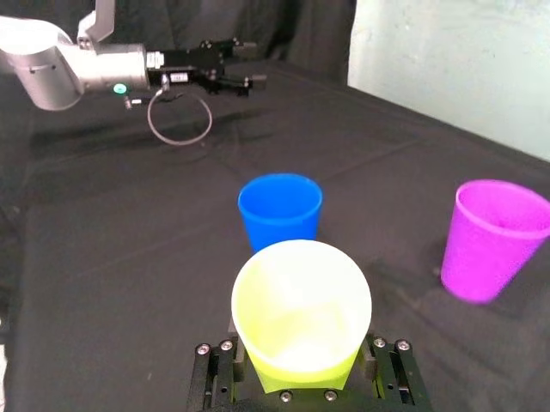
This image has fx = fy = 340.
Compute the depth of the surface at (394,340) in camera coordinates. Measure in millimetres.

approx. 249 millimetres

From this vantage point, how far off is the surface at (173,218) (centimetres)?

approx. 37.8 centimetres

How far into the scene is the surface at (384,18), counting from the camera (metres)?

approx. 0.907 metres

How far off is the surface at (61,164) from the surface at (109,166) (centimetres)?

approx. 7.9 centimetres

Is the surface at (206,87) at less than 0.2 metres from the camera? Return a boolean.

false

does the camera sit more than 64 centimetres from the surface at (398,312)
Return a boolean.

false

